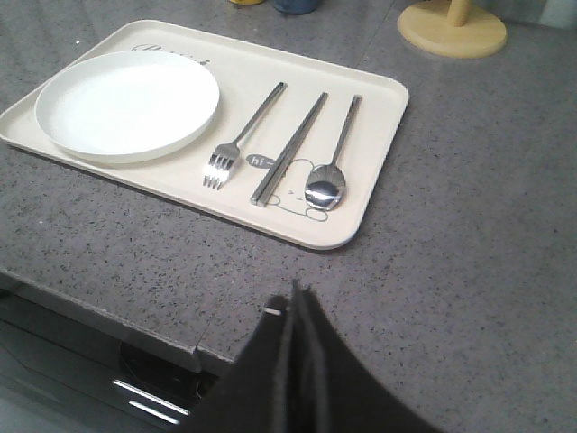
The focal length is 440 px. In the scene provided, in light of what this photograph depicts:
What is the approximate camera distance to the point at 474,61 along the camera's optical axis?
0.581 meters

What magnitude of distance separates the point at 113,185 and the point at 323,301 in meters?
0.222

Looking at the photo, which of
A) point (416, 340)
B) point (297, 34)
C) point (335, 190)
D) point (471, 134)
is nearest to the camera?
point (416, 340)

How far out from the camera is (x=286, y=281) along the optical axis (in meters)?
0.350

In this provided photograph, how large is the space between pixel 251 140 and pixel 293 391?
0.385 meters

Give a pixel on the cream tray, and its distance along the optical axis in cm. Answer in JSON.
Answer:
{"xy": [379, 117], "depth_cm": 49.3}

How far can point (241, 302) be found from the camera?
33.5cm

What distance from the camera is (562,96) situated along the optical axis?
1.757 feet

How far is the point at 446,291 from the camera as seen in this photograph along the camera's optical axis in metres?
0.349

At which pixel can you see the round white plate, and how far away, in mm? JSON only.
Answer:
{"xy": [126, 104], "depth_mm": 486}

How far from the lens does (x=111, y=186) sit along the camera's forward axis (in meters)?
0.412

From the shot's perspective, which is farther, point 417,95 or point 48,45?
point 48,45

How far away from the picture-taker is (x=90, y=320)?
0.333 metres

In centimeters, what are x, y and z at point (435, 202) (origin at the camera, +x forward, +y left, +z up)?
(41.2, -13.8, 0.3)

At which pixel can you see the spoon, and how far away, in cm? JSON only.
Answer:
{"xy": [332, 171], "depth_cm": 41.6}

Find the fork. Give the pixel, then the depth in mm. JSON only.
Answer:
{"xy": [225, 155], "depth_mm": 421}

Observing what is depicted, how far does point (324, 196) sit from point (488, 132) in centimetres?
21.3

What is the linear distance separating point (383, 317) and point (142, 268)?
0.190m

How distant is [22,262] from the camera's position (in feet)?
1.156

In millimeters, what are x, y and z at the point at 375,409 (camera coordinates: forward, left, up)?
(66, -13, -30)

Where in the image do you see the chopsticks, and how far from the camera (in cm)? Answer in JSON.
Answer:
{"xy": [290, 150], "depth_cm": 44.9}

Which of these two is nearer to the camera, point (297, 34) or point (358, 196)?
point (358, 196)

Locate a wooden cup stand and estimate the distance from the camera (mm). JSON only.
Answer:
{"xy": [452, 28], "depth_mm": 614}
